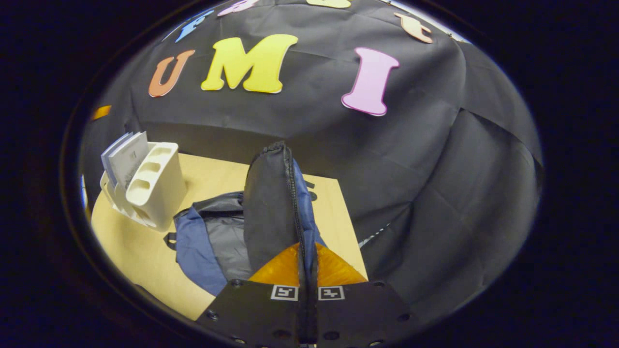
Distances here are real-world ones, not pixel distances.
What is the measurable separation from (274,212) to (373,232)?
0.93 meters

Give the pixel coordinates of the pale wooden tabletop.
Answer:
(145, 251)

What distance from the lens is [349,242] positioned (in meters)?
0.47

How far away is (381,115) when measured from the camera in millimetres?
491

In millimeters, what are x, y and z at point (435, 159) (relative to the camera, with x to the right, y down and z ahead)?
(623, -163, 563)

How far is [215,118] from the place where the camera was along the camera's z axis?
51.6 centimetres

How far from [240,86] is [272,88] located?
131mm

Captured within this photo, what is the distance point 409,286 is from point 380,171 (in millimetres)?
722

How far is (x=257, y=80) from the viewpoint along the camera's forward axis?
42.8cm

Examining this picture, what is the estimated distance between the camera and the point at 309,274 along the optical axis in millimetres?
97

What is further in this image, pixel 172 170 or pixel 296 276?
pixel 172 170

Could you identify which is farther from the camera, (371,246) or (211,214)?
(371,246)

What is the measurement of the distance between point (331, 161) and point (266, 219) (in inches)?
21.89

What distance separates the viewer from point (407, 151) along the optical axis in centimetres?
57.3

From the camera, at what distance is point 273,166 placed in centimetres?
16.0

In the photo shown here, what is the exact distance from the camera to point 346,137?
1.883 feet

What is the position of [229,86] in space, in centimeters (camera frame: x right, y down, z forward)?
(-29.1, -44.5, 43.3)

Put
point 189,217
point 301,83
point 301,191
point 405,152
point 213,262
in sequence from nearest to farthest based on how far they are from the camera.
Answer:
point 301,191 → point 213,262 → point 189,217 → point 301,83 → point 405,152
